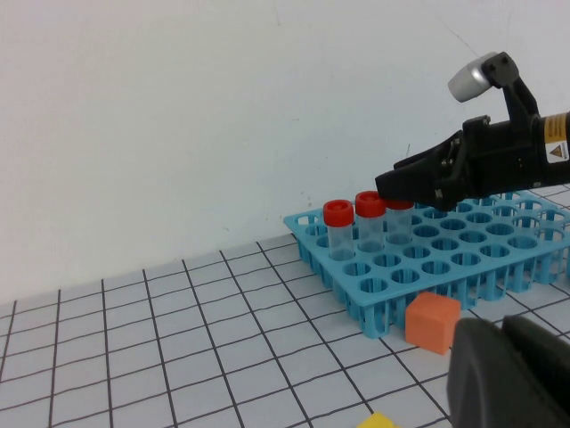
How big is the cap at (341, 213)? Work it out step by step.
Real span ~ 2.8 cm
Opposite edges: (323, 213), (353, 213)
Span in the image = 353 - 323 = 30 px
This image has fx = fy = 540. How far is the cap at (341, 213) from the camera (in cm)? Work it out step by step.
Distance = focal length * real span / span in the image = 540 * 2.8 / 30 = 50.4 cm
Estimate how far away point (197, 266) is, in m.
0.662
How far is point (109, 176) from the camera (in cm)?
61.1
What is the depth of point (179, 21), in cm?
57.6
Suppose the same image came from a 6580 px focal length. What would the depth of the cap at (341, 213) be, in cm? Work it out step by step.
Distance = focal length * real span / span in the image = 6580 * 2.8 / 30 = 614.1 cm
